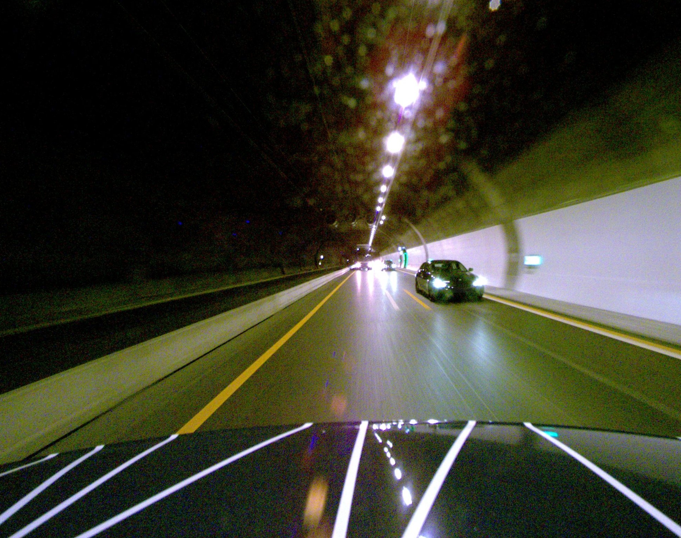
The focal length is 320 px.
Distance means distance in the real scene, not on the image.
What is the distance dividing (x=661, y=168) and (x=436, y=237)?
21426 millimetres

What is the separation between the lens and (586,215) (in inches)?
335

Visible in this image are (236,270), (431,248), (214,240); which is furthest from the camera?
(431,248)

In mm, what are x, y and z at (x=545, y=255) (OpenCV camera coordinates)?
(7478, -470, 10994)

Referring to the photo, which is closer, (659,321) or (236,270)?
(659,321)

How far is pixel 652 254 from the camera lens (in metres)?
6.63

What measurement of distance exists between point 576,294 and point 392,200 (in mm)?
20934

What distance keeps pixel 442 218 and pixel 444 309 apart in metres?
13.5

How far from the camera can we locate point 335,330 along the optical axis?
7.65 metres

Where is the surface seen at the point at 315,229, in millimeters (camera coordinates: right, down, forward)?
(-3538, -5971, 47473)

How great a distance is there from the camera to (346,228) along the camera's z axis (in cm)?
6453

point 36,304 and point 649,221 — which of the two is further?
point 36,304

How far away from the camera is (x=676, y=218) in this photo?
235 inches

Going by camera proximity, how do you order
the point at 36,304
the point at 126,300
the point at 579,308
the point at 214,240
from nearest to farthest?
the point at 579,308 → the point at 36,304 → the point at 126,300 → the point at 214,240

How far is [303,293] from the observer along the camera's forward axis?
45.1 feet

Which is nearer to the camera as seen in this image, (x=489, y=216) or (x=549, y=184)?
(x=549, y=184)

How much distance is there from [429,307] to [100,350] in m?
8.77

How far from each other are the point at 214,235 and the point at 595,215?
20167mm

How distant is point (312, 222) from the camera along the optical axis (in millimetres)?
41888

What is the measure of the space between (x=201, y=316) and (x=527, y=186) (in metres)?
11.7

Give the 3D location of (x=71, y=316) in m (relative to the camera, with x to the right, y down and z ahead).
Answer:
(-8.58, 1.51, 10.97)

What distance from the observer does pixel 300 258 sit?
162 feet

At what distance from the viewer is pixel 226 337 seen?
252 inches
